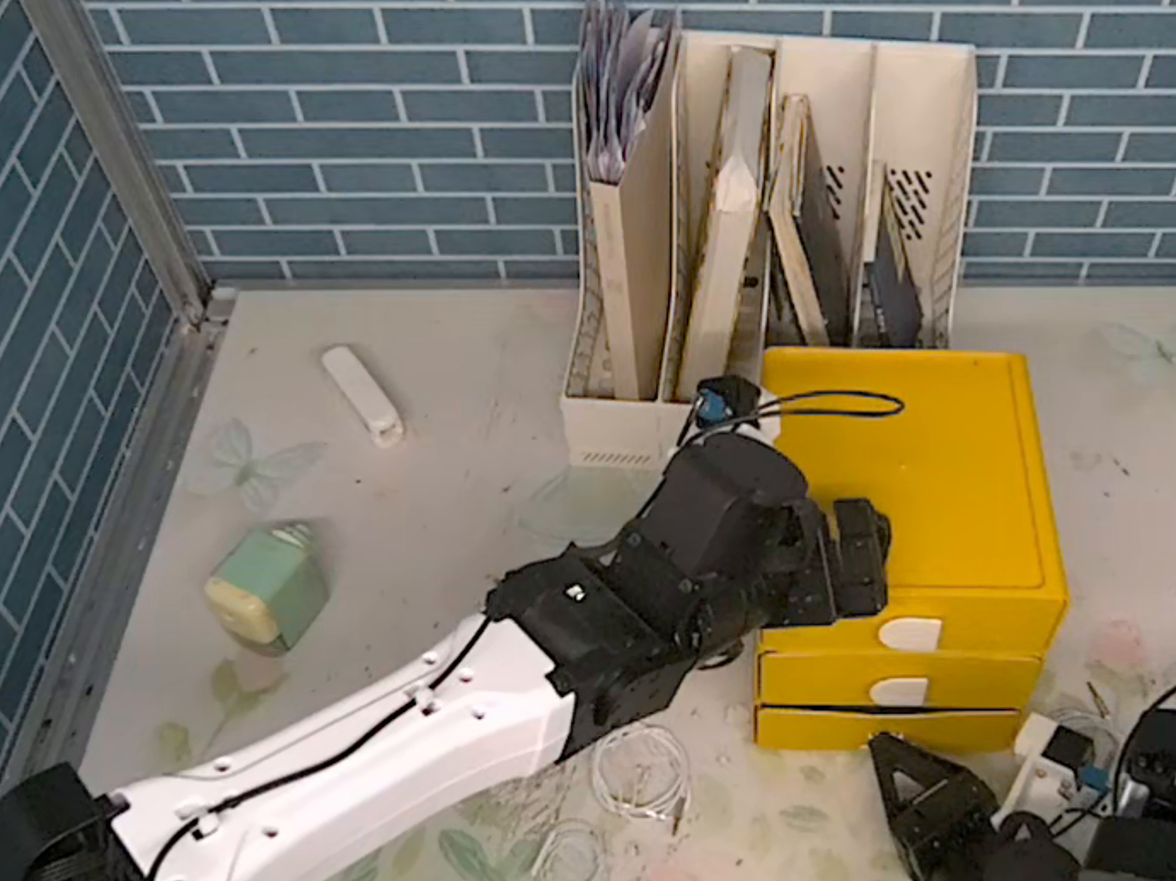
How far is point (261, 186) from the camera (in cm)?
117.9
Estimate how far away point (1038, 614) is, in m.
0.768
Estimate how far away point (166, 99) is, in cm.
110.9
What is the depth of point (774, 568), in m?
0.701
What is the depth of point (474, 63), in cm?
108.0
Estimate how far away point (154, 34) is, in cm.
105.2
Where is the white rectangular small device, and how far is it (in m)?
(382, 423), 1.095 m
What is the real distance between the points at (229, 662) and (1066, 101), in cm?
84.3
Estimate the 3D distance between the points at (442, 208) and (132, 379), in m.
0.332
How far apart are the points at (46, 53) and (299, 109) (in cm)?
19.8
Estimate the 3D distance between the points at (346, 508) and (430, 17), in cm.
42.1
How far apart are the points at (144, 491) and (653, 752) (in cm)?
53.8
